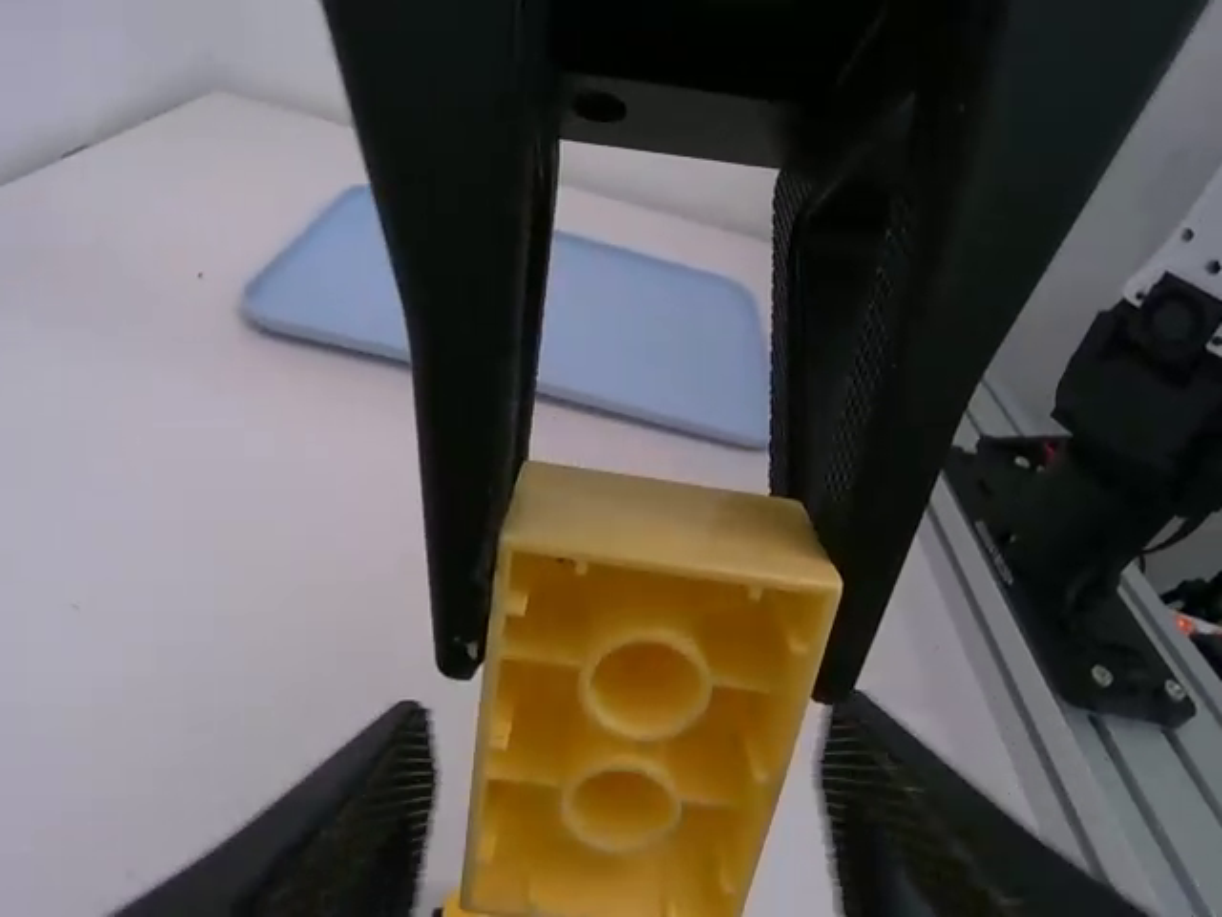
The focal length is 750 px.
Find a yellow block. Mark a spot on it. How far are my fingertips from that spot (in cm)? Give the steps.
Where the fingertips would meet: at (631, 736), depth ≈ 9.5 cm
Yellow block: at (663, 610), depth ≈ 7.2 cm
Ahead = object depth - fingertip depth = 7.2 - 9.5 = -2.3 cm
Right of the fingertips ≈ 0.3 cm
Down from the fingertips ≈ -2.1 cm
Distance = √(ahead² + right² + down²) = √((-2.3)² + 0.3² + (-2.1)²) = 3.1 cm
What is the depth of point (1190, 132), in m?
0.755
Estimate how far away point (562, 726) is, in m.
0.077
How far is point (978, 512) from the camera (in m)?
0.472
